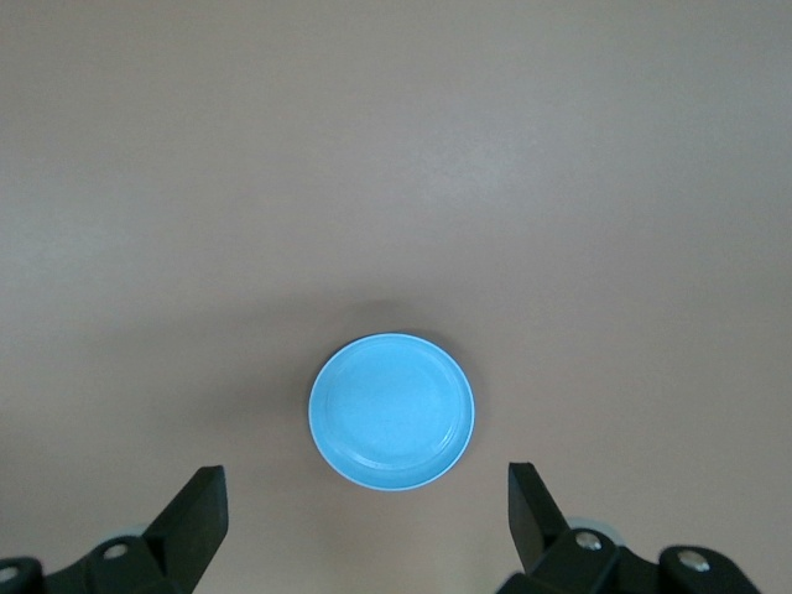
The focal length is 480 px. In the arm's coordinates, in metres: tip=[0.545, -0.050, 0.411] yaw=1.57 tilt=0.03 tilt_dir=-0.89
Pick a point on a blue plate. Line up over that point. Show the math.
Blue plate: pixel (392, 412)
Spot straight below the gripper: (395, 301)
Gap right in the picture ≈ -0.004 m
Gap up in the picture ≈ -0.138 m
Picture right, in the arm's axes = (cos(yaw), sin(yaw)) = (cos(1.57), sin(1.57)) = (0.001, 1.000)
Picture up, in the arm's axes = (-sin(yaw), cos(yaw)) = (-1.000, 0.001)
Move = gap right × picture right + gap up × picture up = -0.004 × (0.001, 1.000) + (-0.138) × (-1.000, 0.001) = (0.138, -0.004) m
New position = tip + move = (0.545, -0.050) + (0.138, -0.004) = (0.683, -0.054) m
Distance to move = √(0.138² + (-0.004)²) = 0.138 m
Lined up before the move (within 0.02 m)? 0.138 ≥ 0.02, so no
